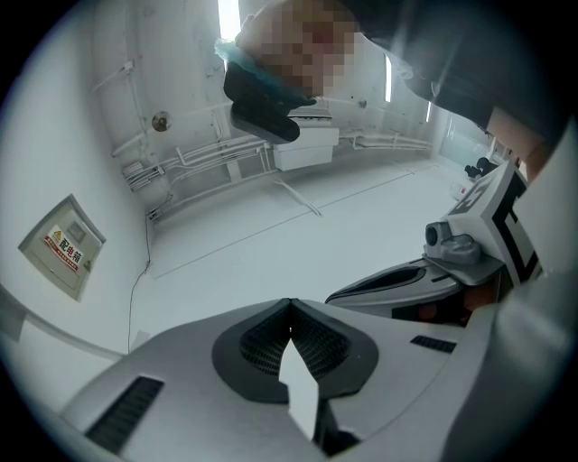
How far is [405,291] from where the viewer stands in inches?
2.58

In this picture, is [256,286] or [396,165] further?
[396,165]

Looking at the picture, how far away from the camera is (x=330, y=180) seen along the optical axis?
1717 millimetres

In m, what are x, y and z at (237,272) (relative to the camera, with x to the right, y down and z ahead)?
(-0.360, 0.286, 0.904)

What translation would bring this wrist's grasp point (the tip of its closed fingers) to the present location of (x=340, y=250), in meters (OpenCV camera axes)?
(0.372, 0.079, 0.849)

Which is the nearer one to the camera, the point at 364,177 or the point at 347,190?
the point at 347,190

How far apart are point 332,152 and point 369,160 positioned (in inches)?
34.15

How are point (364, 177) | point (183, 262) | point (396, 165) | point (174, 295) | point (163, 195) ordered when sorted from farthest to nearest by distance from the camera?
point (396, 165) > point (364, 177) > point (163, 195) > point (183, 262) > point (174, 295)

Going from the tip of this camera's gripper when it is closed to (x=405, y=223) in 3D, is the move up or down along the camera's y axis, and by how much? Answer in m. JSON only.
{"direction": "up", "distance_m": 0.142}

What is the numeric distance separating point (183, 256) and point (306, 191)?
143.8cm

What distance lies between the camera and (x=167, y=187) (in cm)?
124.3

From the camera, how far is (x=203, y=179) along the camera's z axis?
5.006 ft

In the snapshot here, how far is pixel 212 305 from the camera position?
748 mm

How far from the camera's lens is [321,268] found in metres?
0.88

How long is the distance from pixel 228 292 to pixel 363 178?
211.6 cm

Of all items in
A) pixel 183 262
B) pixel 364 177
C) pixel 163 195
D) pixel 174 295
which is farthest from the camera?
pixel 364 177

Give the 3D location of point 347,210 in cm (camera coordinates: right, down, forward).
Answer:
(57.7, -21.3, 126.4)

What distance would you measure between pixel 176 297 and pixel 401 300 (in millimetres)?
1213

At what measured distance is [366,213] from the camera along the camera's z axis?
3.994 ft

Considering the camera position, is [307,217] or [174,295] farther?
[307,217]

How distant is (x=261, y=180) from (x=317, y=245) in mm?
1338

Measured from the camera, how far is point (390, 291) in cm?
7.2

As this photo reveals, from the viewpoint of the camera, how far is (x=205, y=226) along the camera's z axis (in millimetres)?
1276

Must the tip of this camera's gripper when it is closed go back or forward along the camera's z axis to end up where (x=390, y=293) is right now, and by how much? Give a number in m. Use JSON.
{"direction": "back", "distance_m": 0.040}

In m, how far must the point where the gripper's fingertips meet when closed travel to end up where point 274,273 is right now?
0.81

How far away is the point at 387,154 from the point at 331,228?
3041mm

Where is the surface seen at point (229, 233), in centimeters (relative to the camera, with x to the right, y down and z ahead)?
(-53.1, 0.8, 118.3)
